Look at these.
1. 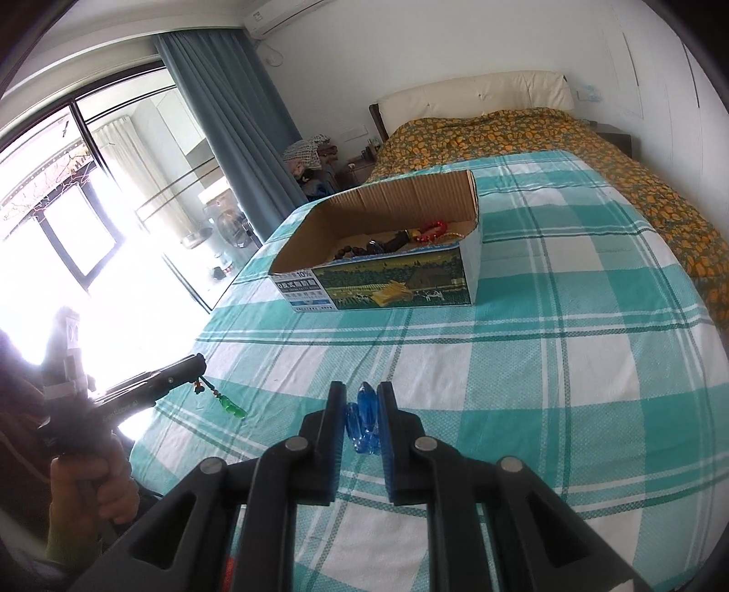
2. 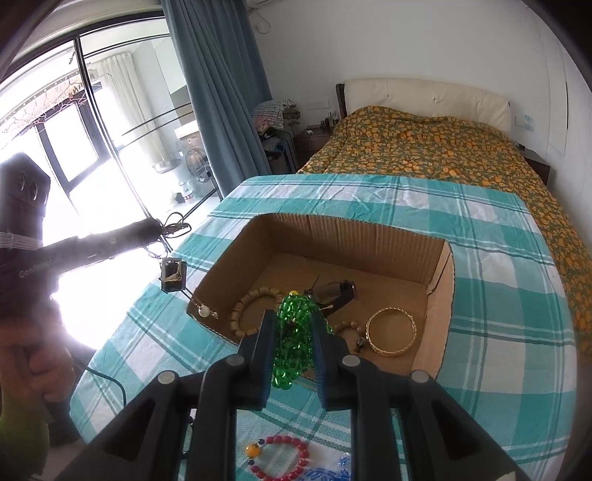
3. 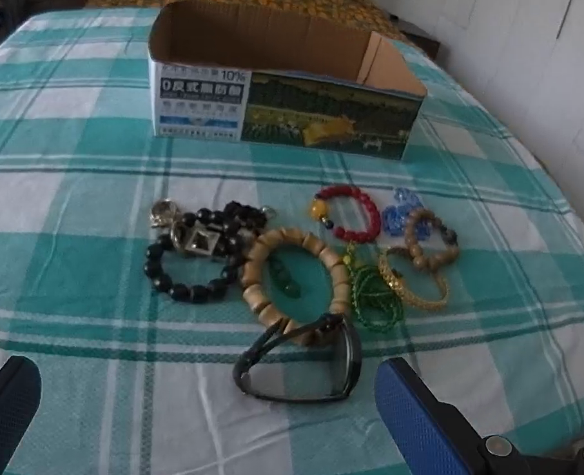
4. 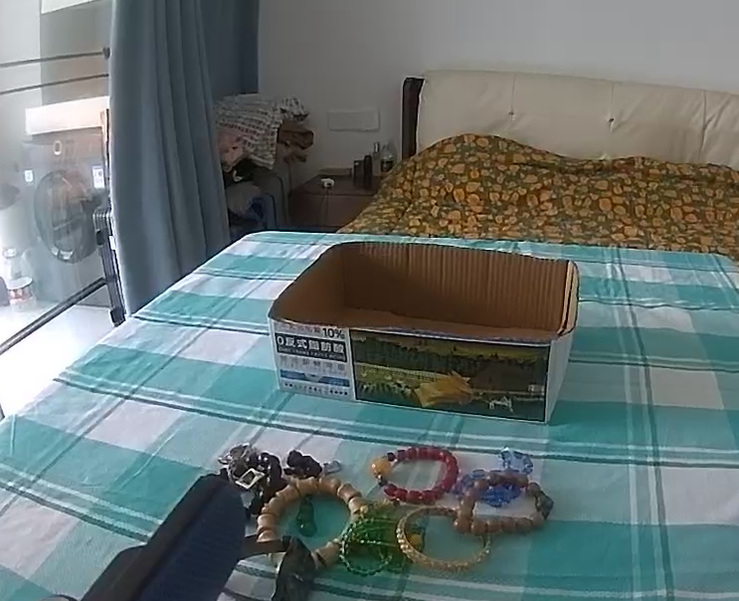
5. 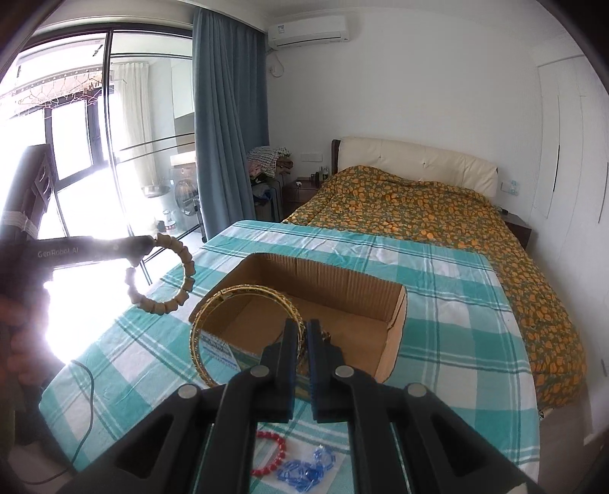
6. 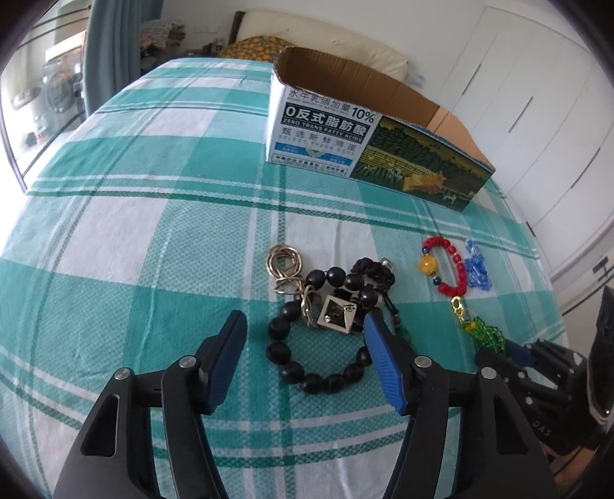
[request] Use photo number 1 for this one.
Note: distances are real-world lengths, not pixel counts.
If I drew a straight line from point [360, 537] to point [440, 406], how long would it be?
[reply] 13.7 cm
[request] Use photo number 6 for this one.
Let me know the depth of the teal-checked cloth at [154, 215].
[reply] 14.8 cm
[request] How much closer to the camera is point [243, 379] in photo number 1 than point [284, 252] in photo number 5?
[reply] 25.7 cm
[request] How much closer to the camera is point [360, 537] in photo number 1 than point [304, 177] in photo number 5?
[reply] 240.2 cm
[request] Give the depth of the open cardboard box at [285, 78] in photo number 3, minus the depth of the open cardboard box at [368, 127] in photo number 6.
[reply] 16.2 cm
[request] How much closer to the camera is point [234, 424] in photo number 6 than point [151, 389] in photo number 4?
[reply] 53.9 cm
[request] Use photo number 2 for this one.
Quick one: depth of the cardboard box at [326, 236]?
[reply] 33.3 cm
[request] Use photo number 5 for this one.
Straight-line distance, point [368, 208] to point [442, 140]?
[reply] 116.9 cm
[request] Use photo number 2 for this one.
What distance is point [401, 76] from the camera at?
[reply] 141.7 cm
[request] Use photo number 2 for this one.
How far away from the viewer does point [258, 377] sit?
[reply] 7.2 cm
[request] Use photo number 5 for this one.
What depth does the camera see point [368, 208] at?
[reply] 172.5 cm
